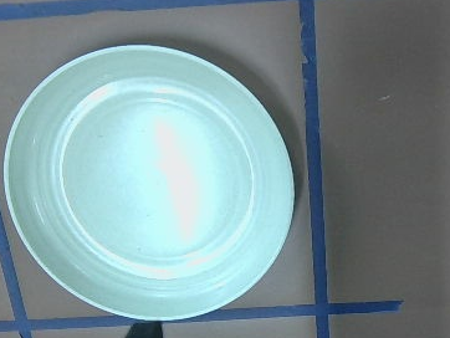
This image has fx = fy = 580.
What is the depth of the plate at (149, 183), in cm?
39.6
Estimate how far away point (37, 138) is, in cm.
39.5
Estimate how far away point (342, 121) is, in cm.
40.4
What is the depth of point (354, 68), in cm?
39.3
